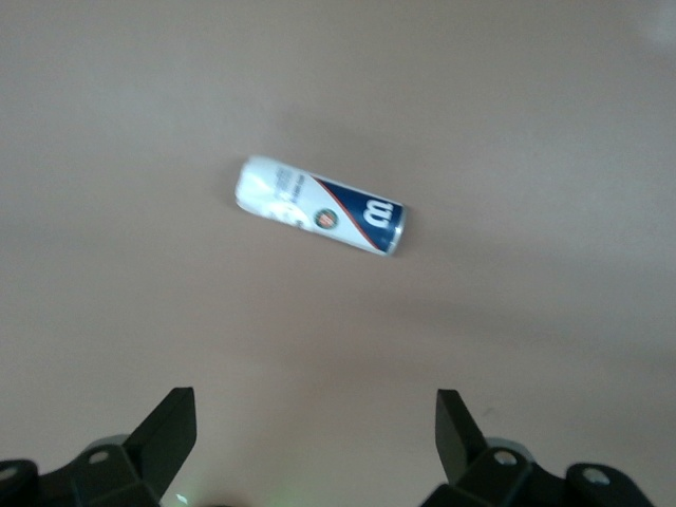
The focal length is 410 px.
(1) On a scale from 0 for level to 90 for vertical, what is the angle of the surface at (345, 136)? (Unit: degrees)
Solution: 0°.
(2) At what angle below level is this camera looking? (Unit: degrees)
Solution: 79°.
